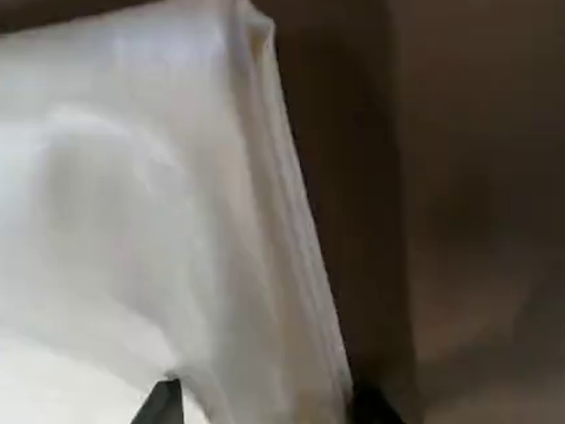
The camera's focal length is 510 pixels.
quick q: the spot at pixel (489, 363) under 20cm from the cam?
Yes.
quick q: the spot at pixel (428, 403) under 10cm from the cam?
No.
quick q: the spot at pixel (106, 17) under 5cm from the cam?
No.
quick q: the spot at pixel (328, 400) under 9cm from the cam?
No.
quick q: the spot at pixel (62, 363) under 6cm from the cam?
No.
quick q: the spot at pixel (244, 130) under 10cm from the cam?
Yes.
